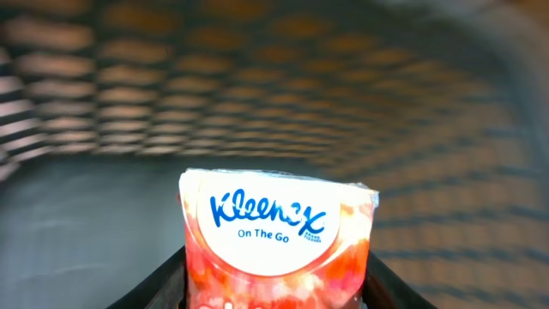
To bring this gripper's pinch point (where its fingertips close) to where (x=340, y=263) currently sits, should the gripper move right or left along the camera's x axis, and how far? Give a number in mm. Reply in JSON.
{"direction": "right", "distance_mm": 17}

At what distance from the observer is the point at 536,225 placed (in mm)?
224

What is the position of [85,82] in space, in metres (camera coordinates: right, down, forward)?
(-0.112, -0.043, 0.162)

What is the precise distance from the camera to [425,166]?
0.296 m

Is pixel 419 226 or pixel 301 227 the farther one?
pixel 419 226

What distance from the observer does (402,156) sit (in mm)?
313

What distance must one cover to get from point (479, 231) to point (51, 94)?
0.354 meters

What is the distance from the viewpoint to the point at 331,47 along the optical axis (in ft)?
0.566

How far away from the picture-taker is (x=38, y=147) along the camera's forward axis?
0.704 ft

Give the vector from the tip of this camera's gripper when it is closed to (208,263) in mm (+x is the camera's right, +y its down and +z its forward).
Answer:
(-16, -6, -25)

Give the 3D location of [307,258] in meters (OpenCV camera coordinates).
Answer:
(0.008, 0.026, 0.069)

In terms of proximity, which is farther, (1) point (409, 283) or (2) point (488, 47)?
(1) point (409, 283)

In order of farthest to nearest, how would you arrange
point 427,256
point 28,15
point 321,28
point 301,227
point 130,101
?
point 427,256
point 130,101
point 321,28
point 28,15
point 301,227

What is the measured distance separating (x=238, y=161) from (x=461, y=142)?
23.3 centimetres

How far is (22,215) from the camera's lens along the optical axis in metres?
0.224

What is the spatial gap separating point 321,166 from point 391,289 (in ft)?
1.073

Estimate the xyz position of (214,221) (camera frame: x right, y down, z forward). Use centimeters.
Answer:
(-1.5, 1.7, 7.0)

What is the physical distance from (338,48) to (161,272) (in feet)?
0.520

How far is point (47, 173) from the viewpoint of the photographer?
23.7cm

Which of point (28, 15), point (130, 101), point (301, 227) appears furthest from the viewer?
point (130, 101)

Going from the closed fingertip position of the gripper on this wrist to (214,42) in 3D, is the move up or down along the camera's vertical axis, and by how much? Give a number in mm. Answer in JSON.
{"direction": "up", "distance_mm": 95}

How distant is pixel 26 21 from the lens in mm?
119

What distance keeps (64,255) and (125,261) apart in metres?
0.047

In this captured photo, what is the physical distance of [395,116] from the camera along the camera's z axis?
0.948 ft

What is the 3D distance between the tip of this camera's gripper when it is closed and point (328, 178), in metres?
0.307
